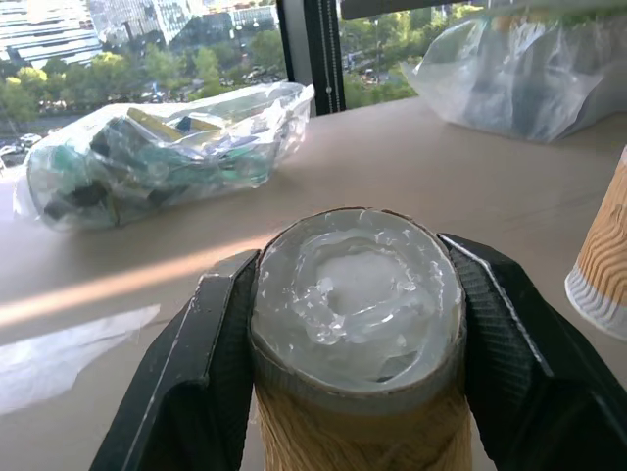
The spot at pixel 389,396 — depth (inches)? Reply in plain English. The z-distance from the camera to the spot at pixel 389,396 is 2.6 inches.
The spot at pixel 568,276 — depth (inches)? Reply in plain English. The z-distance from the camera to the spot at pixel 568,276 is 9.1 inches.
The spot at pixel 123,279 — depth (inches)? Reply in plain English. The z-distance from the camera to the spot at pixel 123,279 is 12.2 inches.
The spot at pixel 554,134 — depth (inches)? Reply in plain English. The z-distance from the camera to the spot at pixel 554,134 is 16.7 inches.
